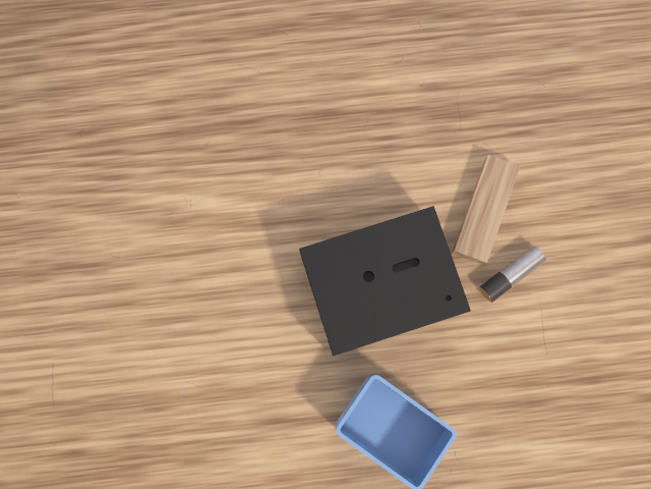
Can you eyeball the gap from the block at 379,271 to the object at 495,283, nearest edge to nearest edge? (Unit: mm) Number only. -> 18
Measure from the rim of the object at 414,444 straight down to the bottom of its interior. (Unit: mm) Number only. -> 31
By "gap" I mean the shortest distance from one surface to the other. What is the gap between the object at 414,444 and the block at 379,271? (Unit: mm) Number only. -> 20
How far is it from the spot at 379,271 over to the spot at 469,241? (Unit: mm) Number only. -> 75
